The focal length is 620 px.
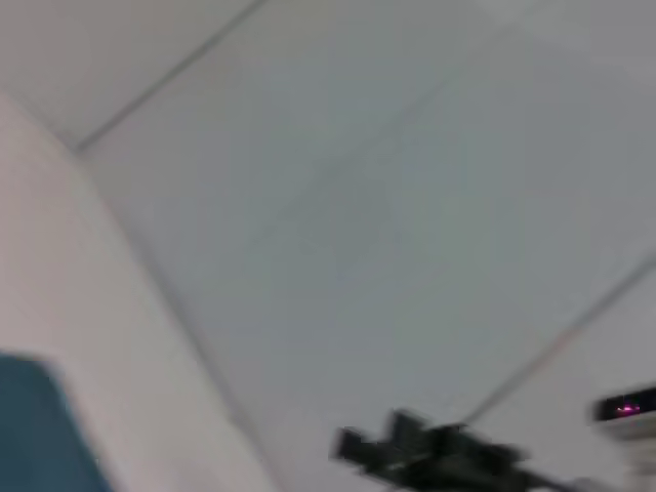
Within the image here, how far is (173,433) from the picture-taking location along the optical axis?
49.0 cm

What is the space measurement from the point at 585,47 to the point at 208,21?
0.586 m

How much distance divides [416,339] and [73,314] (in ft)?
1.265

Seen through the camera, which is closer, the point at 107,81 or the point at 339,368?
the point at 339,368

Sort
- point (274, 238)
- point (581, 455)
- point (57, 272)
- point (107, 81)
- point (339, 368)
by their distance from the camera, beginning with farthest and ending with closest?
point (107, 81) > point (274, 238) > point (339, 368) > point (581, 455) > point (57, 272)

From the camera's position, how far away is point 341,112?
2.978 feet

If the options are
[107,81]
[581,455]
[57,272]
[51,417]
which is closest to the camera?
[51,417]

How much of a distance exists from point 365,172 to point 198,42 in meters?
0.416

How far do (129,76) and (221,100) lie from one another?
161mm

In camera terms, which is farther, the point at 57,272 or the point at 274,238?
the point at 274,238

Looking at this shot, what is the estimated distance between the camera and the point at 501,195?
76.3cm

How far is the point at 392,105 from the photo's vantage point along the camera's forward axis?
88.2 centimetres

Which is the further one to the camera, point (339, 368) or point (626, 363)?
point (339, 368)

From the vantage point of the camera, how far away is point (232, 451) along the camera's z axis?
22.88 inches

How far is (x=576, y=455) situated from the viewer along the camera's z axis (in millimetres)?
618

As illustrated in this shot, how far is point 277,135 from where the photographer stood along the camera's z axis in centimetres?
93.2

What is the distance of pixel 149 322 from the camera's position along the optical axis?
2.098ft

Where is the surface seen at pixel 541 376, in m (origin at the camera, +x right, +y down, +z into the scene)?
(0.230, 0.133, 0.658)

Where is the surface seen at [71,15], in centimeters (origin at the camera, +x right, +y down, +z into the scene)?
(-36.1, -33.9, 91.1)

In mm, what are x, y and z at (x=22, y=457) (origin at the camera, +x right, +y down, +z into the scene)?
(-142, 99, 299)

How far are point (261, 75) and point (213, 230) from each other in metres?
0.274

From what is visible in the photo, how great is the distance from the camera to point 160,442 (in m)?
0.457
